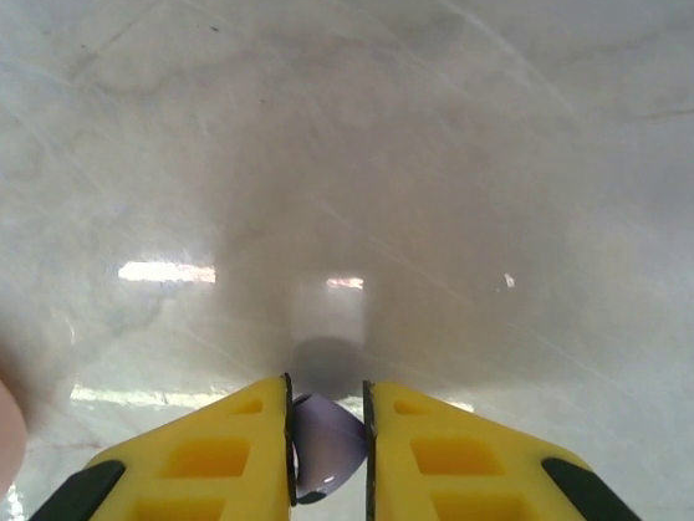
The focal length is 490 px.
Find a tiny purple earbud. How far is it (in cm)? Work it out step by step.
Pixel: (330, 443)
Edges: (326, 399), (332, 491)
Size in pixels = √((332 - 326)² + (491 - 399)²) = 92 px
Physical size ≈ 1.6 cm
Depth = focal length × physical size / size in pixels = 490 × 1.6 / 92 = 8.5 cm
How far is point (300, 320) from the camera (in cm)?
9.0
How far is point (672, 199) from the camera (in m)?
0.075
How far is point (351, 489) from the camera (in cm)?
11.2
